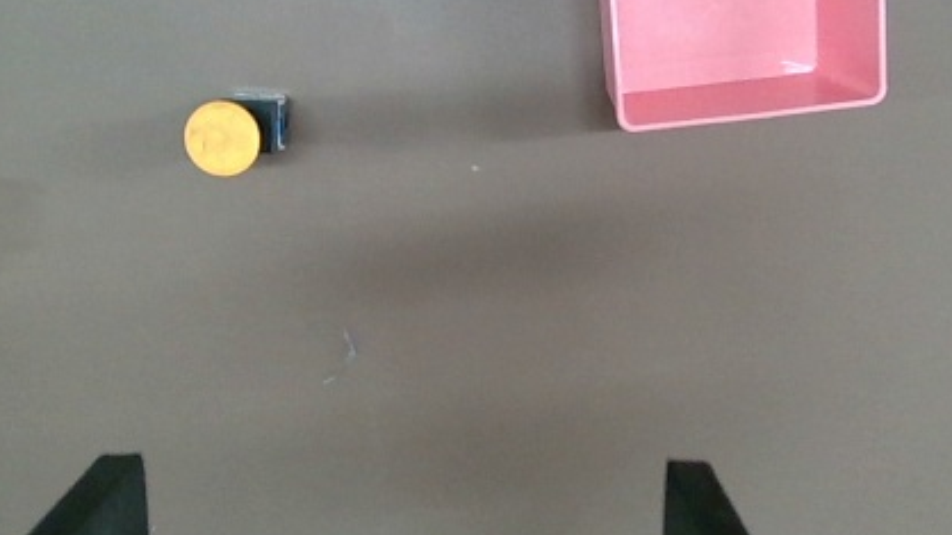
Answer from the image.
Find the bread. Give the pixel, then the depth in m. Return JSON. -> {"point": null, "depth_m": null}
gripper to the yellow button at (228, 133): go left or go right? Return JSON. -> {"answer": "left"}
